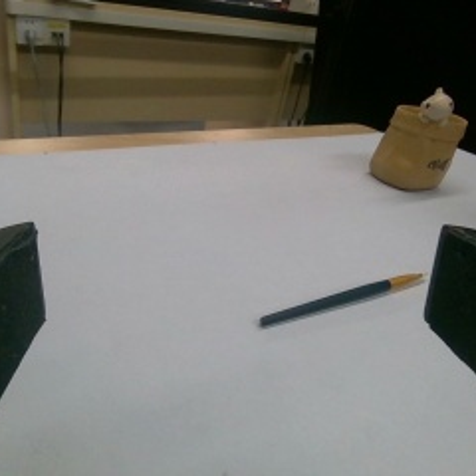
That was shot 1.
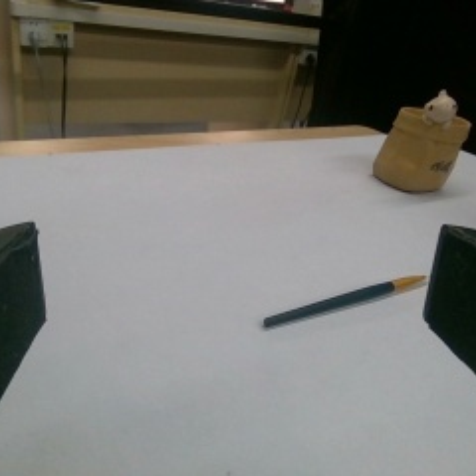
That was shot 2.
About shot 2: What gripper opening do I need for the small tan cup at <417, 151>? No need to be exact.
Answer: 0.07 metres
